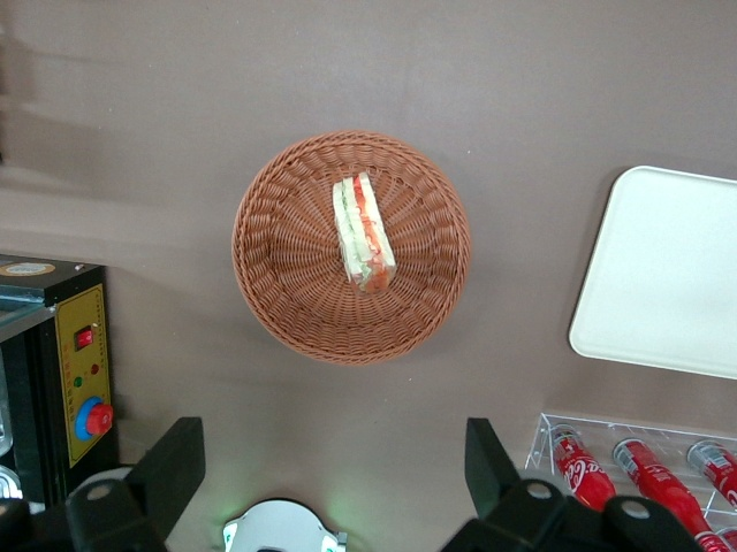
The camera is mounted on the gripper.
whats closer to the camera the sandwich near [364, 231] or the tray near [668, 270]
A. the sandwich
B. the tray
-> A
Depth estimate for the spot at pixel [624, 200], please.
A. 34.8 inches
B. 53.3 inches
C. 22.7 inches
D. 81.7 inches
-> C
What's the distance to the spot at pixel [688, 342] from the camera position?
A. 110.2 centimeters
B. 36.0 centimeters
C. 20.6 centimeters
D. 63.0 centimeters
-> D
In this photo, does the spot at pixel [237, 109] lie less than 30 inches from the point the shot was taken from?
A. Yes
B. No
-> A
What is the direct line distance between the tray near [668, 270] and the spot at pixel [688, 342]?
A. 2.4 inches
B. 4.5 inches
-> B
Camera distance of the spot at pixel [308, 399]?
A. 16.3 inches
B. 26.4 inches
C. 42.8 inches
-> B
